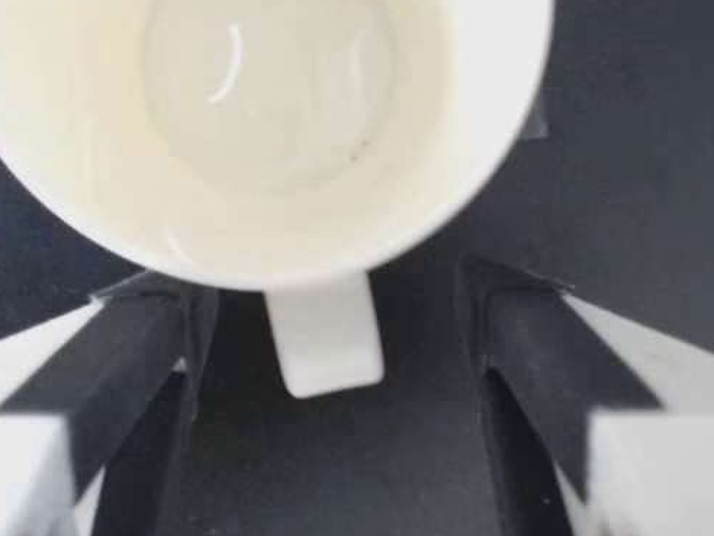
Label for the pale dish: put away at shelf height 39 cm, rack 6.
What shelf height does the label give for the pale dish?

39 cm

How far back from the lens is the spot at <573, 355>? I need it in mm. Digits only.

84

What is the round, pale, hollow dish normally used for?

Holding food or drink

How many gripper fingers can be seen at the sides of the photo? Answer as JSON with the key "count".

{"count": 2}

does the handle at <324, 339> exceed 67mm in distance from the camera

yep

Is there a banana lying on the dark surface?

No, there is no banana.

